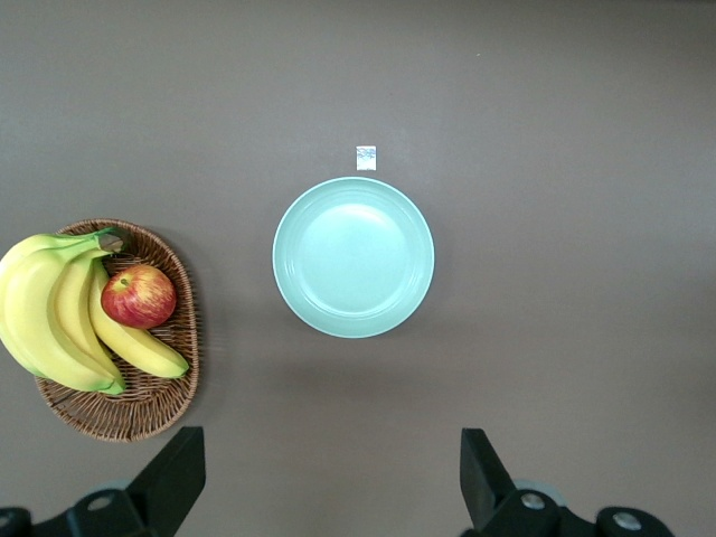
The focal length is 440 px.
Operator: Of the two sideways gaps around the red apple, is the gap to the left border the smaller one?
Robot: yes
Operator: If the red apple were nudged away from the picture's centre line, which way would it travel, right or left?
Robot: left
